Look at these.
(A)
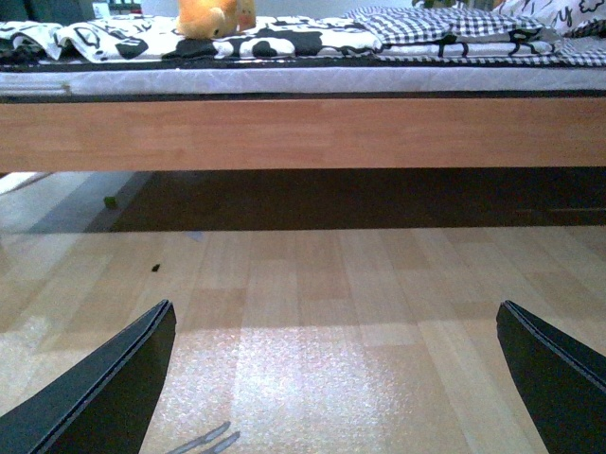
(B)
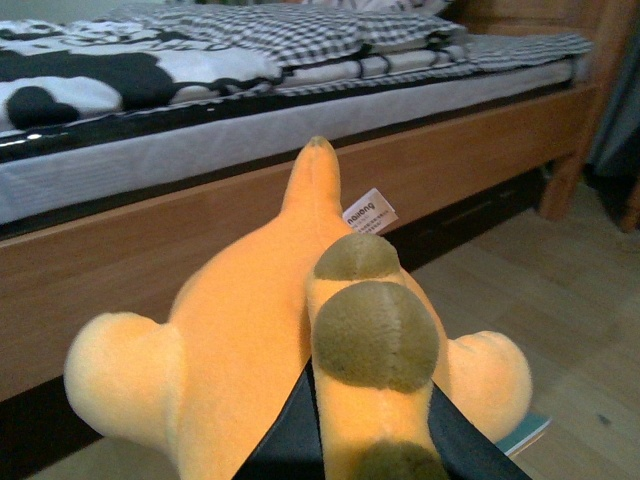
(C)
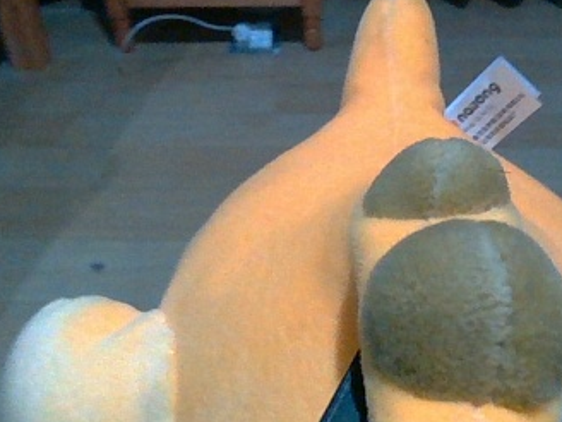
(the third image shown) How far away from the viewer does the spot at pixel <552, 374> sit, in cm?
6.6
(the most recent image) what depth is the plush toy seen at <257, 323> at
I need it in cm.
13.4
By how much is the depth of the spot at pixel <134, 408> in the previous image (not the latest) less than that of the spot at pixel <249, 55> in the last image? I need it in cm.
128.9
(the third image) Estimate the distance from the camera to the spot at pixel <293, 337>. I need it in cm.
12.6
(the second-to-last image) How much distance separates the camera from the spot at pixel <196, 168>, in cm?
47.3
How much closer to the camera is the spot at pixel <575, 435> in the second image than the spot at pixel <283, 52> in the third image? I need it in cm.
76.7
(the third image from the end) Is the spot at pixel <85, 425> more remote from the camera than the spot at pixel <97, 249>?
No
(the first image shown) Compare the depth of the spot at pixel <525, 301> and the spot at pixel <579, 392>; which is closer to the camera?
spot at pixel <579, 392>
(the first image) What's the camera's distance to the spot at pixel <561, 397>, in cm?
8.0
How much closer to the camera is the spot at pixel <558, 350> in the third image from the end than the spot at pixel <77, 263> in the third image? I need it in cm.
87.0
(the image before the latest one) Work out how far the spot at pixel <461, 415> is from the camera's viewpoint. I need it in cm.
6.9
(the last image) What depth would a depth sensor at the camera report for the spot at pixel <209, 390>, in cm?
13.8
